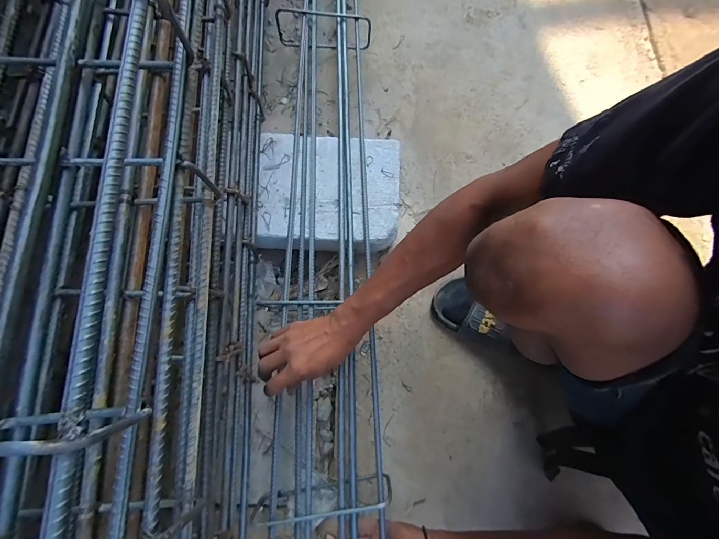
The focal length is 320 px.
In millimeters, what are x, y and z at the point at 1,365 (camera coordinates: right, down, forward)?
(-222, 60, 198)

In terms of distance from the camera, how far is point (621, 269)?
16.4 cm

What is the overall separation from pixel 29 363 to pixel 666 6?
1.26 meters

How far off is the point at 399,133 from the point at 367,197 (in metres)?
0.20

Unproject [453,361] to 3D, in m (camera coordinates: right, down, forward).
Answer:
(0.166, 0.161, 0.562)

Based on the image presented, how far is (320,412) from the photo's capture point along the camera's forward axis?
544 mm

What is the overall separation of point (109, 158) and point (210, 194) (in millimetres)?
131

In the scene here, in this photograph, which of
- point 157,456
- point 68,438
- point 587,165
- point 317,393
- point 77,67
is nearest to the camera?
point 68,438

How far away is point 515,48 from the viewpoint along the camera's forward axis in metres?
0.72

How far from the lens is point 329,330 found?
418 mm

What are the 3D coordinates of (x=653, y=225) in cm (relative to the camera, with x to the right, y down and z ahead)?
(16.4, -2.4, 17.8)

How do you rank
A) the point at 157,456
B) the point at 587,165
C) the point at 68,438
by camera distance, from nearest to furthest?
the point at 68,438, the point at 157,456, the point at 587,165

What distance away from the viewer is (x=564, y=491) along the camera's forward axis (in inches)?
20.33

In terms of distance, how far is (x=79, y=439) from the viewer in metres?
0.14

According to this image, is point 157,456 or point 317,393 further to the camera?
point 317,393

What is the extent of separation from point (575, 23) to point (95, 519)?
1132 mm

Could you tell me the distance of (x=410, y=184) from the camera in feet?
2.09

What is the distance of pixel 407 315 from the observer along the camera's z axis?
0.58 meters

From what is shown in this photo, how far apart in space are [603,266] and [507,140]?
0.59 meters

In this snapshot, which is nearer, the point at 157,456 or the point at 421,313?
the point at 157,456

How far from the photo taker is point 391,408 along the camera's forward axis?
21.30 inches
